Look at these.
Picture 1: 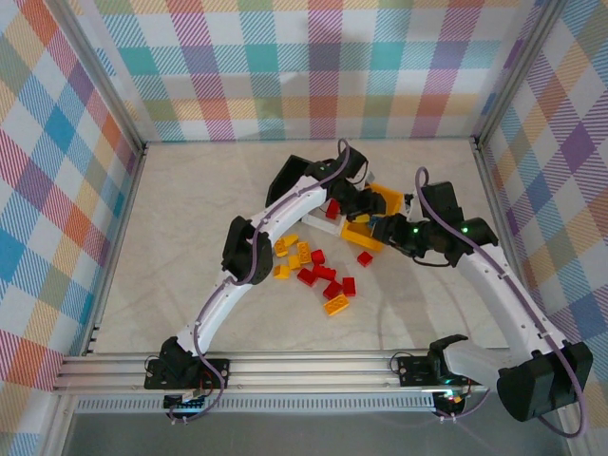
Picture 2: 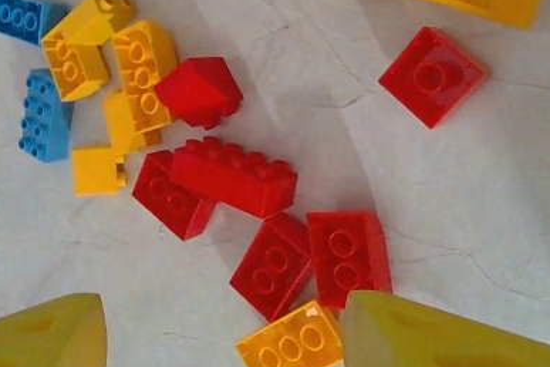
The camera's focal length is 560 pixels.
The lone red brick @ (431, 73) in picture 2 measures 3.2 cm across.
